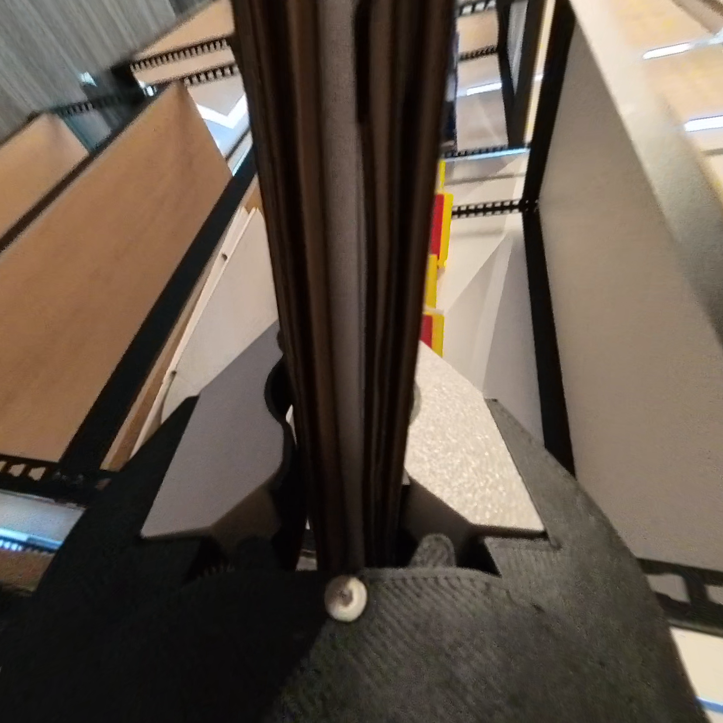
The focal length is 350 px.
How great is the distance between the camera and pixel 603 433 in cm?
63.7

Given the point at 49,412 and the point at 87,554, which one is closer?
the point at 87,554

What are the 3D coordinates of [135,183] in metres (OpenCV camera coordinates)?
(-0.626, -0.494, 0.938)

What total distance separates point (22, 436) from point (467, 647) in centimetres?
98.7

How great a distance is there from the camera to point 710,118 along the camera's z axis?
1445 millimetres

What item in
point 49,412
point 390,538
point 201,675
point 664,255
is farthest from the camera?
point 49,412

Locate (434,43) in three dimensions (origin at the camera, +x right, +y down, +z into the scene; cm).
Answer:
(0.8, -3.7, 4.0)

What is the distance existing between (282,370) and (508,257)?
1.32 m

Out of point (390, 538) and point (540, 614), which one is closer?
point (540, 614)

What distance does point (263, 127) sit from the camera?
0.154ft

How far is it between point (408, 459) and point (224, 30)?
3.03 metres

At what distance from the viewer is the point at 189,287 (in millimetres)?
478

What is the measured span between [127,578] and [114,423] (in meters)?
0.40

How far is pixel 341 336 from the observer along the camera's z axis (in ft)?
0.20

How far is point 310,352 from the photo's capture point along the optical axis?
0.07 m

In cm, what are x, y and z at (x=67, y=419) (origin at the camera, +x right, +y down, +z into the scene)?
(-68.3, 13.2, 79.7)

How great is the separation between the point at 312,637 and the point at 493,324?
115.0 cm

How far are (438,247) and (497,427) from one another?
120.8 cm

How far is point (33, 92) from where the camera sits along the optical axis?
4.060 feet

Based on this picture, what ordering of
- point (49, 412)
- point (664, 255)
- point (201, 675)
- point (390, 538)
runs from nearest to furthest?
point (201, 675) → point (390, 538) → point (664, 255) → point (49, 412)

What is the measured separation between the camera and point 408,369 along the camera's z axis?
64mm

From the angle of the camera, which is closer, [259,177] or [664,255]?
[259,177]

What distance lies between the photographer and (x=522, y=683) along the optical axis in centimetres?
4.4
